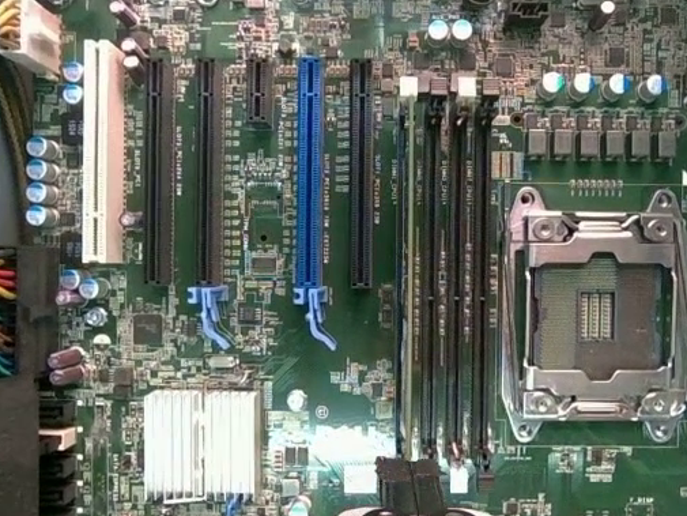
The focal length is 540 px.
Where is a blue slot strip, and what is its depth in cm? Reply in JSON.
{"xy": [310, 292], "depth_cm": 20.8}
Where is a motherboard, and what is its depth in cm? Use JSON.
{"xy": [426, 206], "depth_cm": 21.9}
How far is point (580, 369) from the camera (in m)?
0.217
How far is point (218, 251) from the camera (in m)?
0.218
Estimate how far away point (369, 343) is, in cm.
22.1
